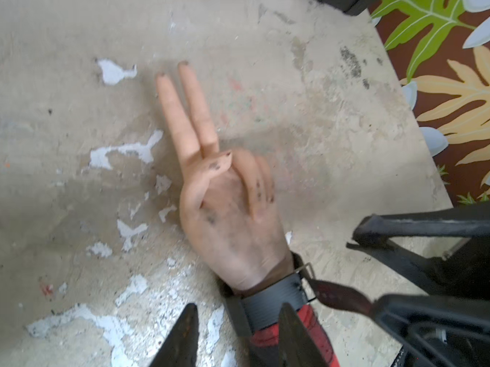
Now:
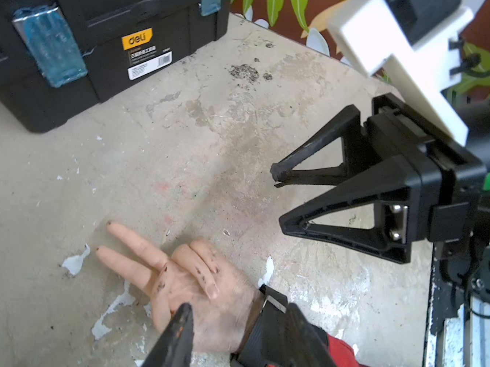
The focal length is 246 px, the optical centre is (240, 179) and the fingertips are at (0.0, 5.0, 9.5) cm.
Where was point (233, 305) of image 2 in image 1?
[265, 244]
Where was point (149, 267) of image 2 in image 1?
[199, 141]
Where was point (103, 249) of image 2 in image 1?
[167, 81]
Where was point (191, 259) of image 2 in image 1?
[255, 169]
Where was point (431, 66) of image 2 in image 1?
out of view
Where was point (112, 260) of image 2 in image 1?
[170, 99]
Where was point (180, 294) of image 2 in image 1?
[219, 192]
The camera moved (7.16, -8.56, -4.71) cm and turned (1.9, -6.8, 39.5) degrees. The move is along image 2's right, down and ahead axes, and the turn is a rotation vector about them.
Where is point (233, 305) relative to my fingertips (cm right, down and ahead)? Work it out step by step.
Match in image 1: (265, 244)
Lens distortion: small
Corrected for the turn = (265, 244) rotated by (-1.9, 6.8, -39.5) degrees = (333, 212)
Disparity in x = 333 - 233 = 100 px
Pixels from centre = 333 - 240 = 93 px
Depth = (focal length * move right - pixels from centre * move ahead) / disparity = (246 * 7.16 - 93 * (-4.71)) / 100 = (1761.36 - (-438.03)) / 100 = 2199.39 / 100 = 22.0 cm
Right of the camera: about -0.7 cm
Down from the camera: about 10.6 cm
Offset = (right, down, depth) - fingertips = (-0.7, 10.6, 22.0) - (0.0, 5.0, 9.5) = (-0.7, 5.6, 12.5) cm
If I closed now, would that point be between the fingertips? no
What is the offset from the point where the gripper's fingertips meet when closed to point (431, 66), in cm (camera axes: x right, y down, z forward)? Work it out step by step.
Match in image 1: out of view, so can't triangulate
Depth by eye: about 13.0 cm
Right of the camera: about 10.1 cm
Down from the camera: about -5.6 cm
Offset = (right, down, depth) - fingertips = (10.1, -5.6, 13.0) - (0.0, 5.0, 9.5) = (10.1, -10.6, 3.5) cm
If I closed now, would that point be between the fingertips? no
